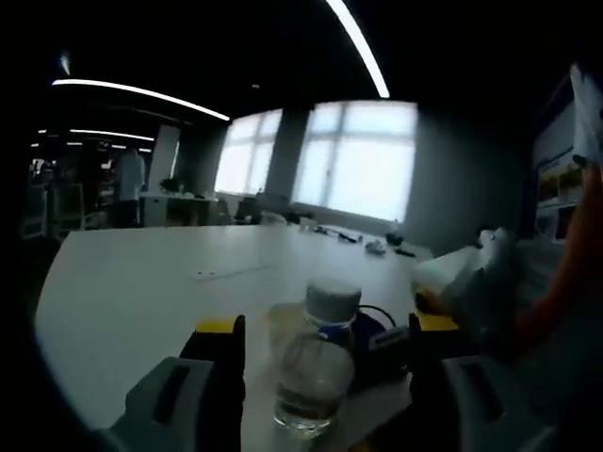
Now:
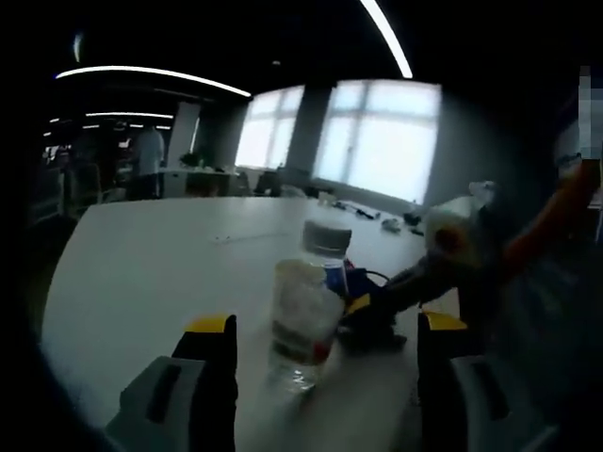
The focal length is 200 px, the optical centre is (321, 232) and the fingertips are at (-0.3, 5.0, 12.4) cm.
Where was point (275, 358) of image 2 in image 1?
[282, 412]
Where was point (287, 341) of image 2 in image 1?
[294, 402]
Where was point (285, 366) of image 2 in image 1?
[293, 421]
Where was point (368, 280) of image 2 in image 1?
[363, 314]
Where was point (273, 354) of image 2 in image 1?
[280, 409]
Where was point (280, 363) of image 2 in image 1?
[287, 417]
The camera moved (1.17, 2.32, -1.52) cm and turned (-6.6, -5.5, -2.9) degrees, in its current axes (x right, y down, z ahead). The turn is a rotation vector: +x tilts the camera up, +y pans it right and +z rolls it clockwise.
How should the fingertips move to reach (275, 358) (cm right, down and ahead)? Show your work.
Match in image 1: (282, 412)
Lens distortion: too large to triangulate
Depth by eye ≈ 14.2 cm
Right of the camera ≈ -3.9 cm
Down from the camera ≈ 10.7 cm
From the fingertips = (right, down, depth) − fingertips = (-3.9, 10.7, 14.2) − (-0.3, 5.0, 12.4) = (-3.6, 5.7, 1.8) cm
Between the fingers? no
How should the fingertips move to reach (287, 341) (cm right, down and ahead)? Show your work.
Match in image 1: (294, 402)
Lens distortion: too large to triangulate
Depth by eye ≈ 12.9 cm
Right of the camera ≈ -2.5 cm
Down from the camera ≈ 7.9 cm
From the fingertips = (right, down, depth) − fingertips = (-2.5, 7.9, 12.9) − (-0.3, 5.0, 12.4) = (-2.2, 2.9, 0.5) cm
Between the fingers? no
